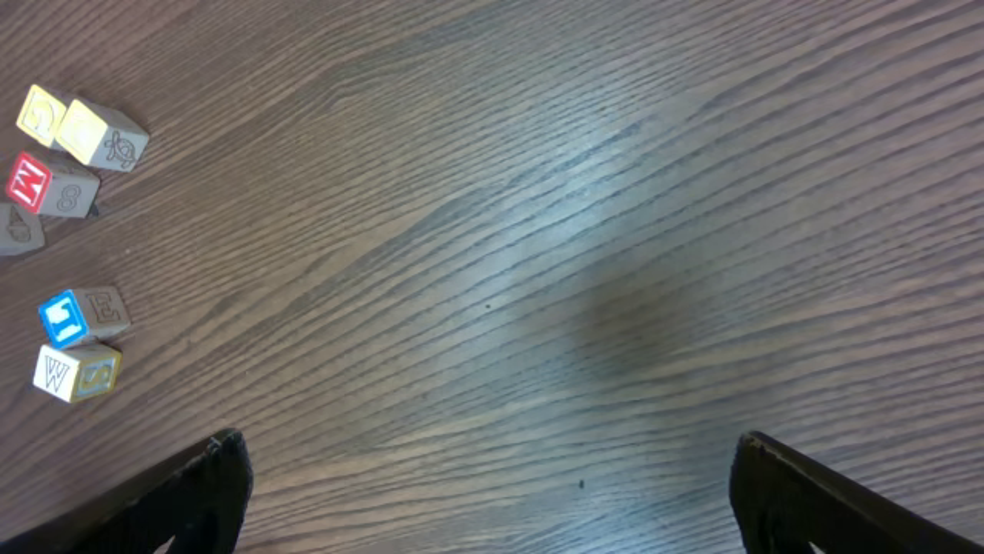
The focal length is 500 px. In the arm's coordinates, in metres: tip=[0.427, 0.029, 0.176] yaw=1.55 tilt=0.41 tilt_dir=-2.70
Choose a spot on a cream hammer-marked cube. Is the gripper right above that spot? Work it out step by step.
Cream hammer-marked cube: at (100, 136)
Going straight down, the gripper lands at: (552, 320)
Error right in the image ~ -0.268 m
Error up in the image ~ 0.103 m
Image right, in the arm's axes = (cos(yaw), sin(yaw)) = (cos(1.55), sin(1.55)) = (0.021, 1.000)
Image up, in the arm's axes = (-sin(yaw), cos(yaw)) = (-1.000, 0.021)
Move = error right * image right + error up * image up = -0.268 * (0.021, 1.000) + 0.103 * (-1.000, 0.021) = (-0.109, -0.266) m
Goal = tip + move = (0.427, 0.029) + (-0.109, -0.266) = (0.318, -0.237) m
Distance to move = sqrt((-0.109)**2 + (-0.266)**2) = 0.287 m
Lined up (within 0.02 m)? 0.287 >= 0.02, so no
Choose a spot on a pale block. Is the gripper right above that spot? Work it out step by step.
Pale block: at (53, 185)
Going straight down, the gripper lands at: (552, 320)
Error right in the image ~ -0.309 m
Error up in the image ~ 0.076 m
Image right, in the arm's axes = (cos(yaw), sin(yaw)) = (cos(1.55), sin(1.55)) = (0.021, 1.000)
Image up, in the arm's axes = (-sin(yaw), cos(yaw)) = (-1.000, 0.021)
Move = error right * image right + error up * image up = -0.309 * (0.021, 1.000) + 0.076 * (-1.000, 0.021) = (-0.082, -0.307) m
Goal = tip + move = (0.427, 0.029) + (-0.082, -0.307) = (0.345, -0.278) m
Distance to move = sqrt((-0.082)**2 + (-0.307)**2) = 0.318 m
Lined up (within 0.02 m)? 0.318 >= 0.02, so no
